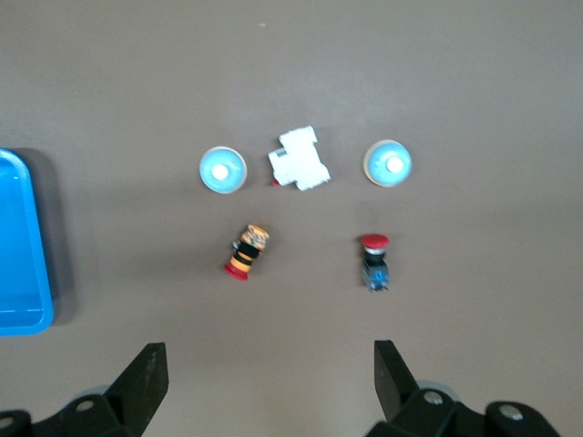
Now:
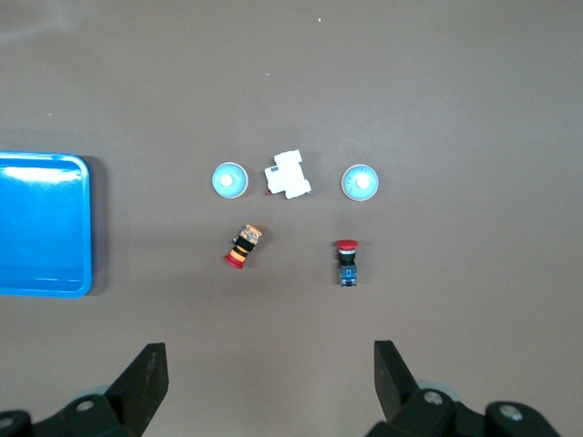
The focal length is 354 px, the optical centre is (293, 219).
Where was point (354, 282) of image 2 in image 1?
[385, 285]
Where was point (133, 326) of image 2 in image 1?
[115, 356]
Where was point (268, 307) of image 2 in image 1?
[280, 320]
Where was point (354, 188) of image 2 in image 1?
[383, 172]
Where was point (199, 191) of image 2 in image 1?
[182, 186]
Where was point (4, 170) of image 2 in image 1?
out of view
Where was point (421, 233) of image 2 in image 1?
[460, 220]
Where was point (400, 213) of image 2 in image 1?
[435, 198]
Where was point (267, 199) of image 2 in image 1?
[272, 191]
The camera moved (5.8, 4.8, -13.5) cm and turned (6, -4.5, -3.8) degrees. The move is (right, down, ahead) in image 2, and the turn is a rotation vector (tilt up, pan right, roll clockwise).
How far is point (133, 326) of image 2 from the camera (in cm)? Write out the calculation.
Match in image 1: (115, 356)
Lens distortion: small
Corrected for the turn = (115, 356) rotated by (-6, 4.5, 3.8) degrees = (132, 383)
Disparity in y = 383 − 326 = 57 px
Pixels from centre = 383 − 219 = 164 px
Depth = (focal length × move down − pixels from centre × move ahead) ÷ disparity = (354 × 4.8 − 164 × (-13.5)) ÷ 57 = (1699.2 − (-2214)) ÷ 57 = 3913.2 ÷ 57 = 68.7 cm
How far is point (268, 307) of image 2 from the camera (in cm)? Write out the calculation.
Match in image 1: (280, 320)
Lens distortion: small
Corrected for the turn = (280, 320) rotated by (-6, 4.5, 3.8) degrees = (300, 361)
Disparity in y = 361 − 307 = 54 px
Pixels from centre = 361 − 219 = 142 px
Depth = (focal length × move down − pixels from centre × move ahead) ÷ disparity = (354 × 4.8 − 142 × (-13.5)) ÷ 54 = (1699.2 − (-1917)) ÷ 54 = 3616.2 ÷ 54 = 67.0 cm
